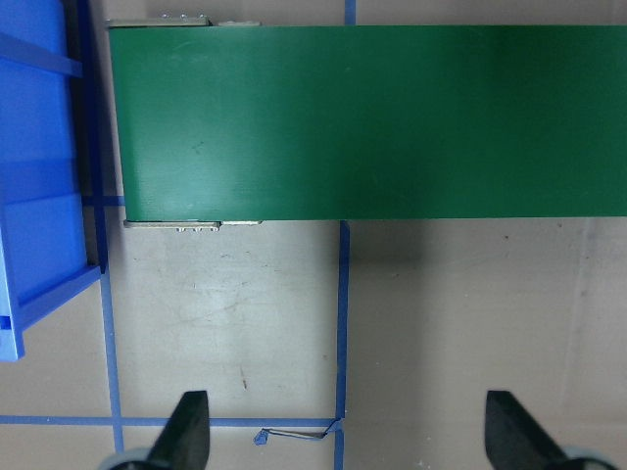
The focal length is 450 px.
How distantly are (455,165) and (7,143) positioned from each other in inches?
13.26

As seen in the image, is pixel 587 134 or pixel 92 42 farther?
pixel 92 42

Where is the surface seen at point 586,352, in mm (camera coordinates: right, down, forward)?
(284, 121, 476)

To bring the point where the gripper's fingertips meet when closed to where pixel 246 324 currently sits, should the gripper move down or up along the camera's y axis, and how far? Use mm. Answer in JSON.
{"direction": "down", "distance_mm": 33}

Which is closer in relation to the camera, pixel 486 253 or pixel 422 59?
pixel 422 59

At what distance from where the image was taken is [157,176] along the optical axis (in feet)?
1.21

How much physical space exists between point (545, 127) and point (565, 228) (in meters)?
0.13

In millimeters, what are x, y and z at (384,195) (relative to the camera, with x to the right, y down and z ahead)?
(56, -34, 373)

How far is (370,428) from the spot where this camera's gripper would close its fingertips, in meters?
0.37

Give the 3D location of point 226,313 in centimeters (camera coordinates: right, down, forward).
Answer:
(-9.1, 7.9, 46.4)

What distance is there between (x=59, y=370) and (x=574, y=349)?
1.772 feet

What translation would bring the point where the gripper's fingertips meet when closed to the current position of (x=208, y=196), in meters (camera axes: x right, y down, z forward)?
(-0.101, -0.091, 0.212)

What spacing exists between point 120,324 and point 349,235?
9.89 inches

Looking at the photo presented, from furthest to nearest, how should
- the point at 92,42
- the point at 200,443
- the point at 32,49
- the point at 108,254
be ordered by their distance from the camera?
the point at 108,254
the point at 92,42
the point at 32,49
the point at 200,443

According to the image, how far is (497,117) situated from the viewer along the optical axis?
362mm

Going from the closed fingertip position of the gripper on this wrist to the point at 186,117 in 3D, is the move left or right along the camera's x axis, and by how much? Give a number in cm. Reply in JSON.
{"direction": "left", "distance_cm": 11.5}

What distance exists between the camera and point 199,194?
37.2cm

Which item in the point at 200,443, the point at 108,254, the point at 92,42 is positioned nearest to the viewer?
the point at 200,443

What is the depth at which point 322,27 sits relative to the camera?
1.141 feet

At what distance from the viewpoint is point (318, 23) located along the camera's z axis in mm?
410

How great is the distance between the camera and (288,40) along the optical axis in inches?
13.77

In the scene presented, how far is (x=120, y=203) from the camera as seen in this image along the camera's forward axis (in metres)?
0.44

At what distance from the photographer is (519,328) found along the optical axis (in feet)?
1.54

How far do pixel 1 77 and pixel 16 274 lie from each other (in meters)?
0.14

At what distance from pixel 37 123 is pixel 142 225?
115 mm

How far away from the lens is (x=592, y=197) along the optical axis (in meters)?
0.37

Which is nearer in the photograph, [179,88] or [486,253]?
[179,88]
